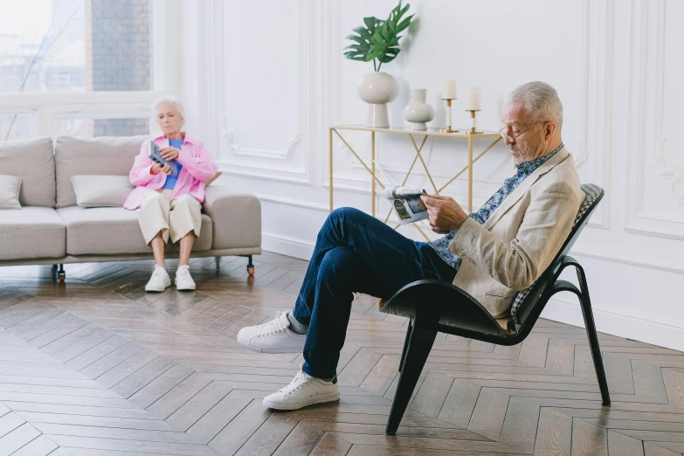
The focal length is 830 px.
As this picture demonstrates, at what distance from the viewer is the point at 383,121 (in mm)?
4711

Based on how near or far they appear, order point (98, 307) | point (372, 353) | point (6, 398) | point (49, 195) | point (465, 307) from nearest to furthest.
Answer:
1. point (465, 307)
2. point (6, 398)
3. point (372, 353)
4. point (98, 307)
5. point (49, 195)

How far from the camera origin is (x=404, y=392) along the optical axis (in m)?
2.69

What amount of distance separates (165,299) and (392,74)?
1.83 m

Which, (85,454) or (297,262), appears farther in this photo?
(297,262)

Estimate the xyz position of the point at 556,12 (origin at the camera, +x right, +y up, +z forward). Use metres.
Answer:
(1.03, 1.03, 3.96)

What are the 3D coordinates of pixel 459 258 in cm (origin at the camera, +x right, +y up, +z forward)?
(42, -11, 292)

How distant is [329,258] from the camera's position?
2.81m

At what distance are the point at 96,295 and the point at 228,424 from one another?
1.98 metres

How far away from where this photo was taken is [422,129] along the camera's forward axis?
4449 millimetres

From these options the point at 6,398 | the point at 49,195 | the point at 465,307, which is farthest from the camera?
the point at 49,195

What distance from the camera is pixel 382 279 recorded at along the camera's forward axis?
2.85 metres

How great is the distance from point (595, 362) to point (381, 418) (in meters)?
0.79

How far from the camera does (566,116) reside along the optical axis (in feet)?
13.1

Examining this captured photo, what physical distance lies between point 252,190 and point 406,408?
3.28m

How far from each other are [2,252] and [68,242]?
350mm

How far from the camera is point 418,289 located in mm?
2582

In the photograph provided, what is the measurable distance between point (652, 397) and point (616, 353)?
0.52m

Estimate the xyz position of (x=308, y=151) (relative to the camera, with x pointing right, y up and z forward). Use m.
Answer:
(-0.22, 0.51, 5.49)

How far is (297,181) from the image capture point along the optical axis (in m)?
5.59

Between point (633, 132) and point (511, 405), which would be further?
point (633, 132)

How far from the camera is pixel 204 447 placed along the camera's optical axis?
2.65 metres

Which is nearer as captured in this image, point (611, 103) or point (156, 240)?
point (611, 103)
